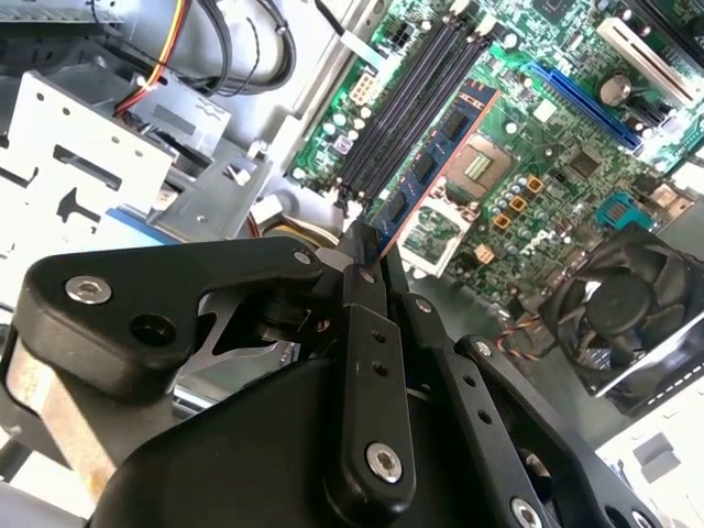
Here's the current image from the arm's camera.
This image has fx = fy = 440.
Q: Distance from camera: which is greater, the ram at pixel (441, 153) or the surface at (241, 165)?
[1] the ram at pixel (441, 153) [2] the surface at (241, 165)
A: [2]
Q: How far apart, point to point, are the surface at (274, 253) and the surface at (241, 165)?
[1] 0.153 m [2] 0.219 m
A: [2]
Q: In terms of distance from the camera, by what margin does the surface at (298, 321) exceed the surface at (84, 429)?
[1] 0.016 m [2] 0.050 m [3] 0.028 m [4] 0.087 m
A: [2]
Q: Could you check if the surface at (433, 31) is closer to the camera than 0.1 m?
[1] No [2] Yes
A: [1]
